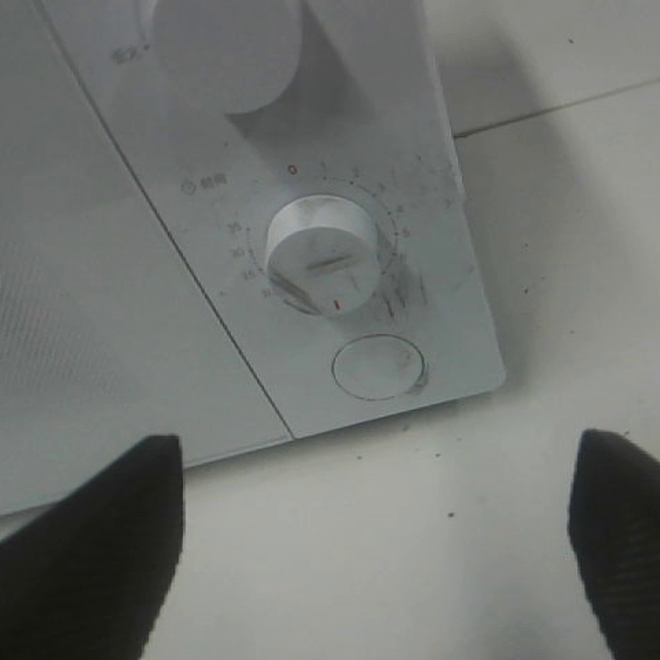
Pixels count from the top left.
If you scatter-plot the objects' pixel coordinates on matplotlib's default y-up axes without inverting them, which of the round button at pixel column 380, row 369 or the timer dial is plotted lower?

the timer dial

If y counts upward from the bottom of the image, does max(y of the round button at pixel column 380, row 369, y of the timer dial) equal the y of the round button at pixel column 380, row 369?

no

